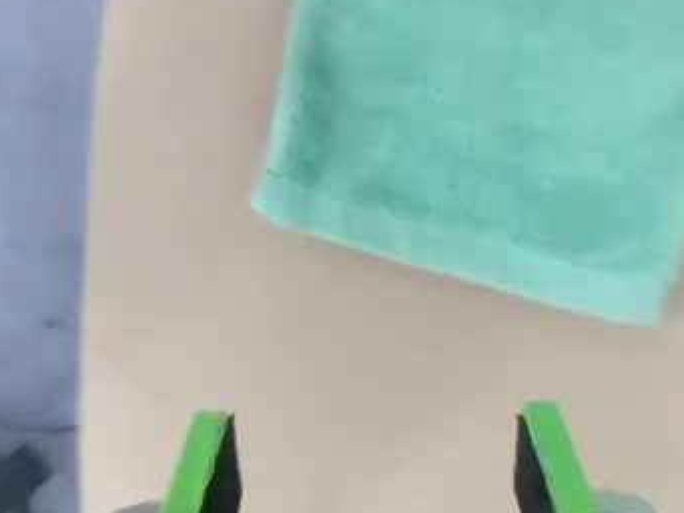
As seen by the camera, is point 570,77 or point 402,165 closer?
point 570,77

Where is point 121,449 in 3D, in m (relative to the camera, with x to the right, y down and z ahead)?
(-0.123, 0.107, 0.382)

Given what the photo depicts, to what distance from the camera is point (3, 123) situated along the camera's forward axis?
141.1cm

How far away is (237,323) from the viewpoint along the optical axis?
1.122 ft

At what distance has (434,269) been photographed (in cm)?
30.8

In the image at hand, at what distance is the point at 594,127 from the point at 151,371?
24.4cm

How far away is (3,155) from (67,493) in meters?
0.80

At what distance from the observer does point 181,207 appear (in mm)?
336

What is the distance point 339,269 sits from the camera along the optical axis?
1.053 feet

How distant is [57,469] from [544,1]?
1.63 metres

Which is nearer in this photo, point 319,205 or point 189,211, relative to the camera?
point 319,205

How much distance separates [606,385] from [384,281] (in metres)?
0.11

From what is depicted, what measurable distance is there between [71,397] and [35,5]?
83.9 centimetres

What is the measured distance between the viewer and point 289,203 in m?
0.32

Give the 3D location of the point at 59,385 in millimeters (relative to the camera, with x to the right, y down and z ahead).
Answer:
(-628, 287, 1519)

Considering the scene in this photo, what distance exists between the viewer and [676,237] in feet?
0.91

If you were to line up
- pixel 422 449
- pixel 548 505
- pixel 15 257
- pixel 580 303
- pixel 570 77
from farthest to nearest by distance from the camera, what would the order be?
pixel 15 257 → pixel 422 449 → pixel 580 303 → pixel 570 77 → pixel 548 505

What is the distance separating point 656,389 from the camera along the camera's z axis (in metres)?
0.29

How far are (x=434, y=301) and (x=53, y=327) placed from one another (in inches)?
53.30

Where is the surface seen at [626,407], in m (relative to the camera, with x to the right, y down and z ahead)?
(0.125, 0.067, 0.299)

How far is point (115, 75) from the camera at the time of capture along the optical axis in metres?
0.33

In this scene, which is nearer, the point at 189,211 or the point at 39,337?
the point at 189,211

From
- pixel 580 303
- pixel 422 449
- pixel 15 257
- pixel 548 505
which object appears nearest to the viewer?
pixel 548 505
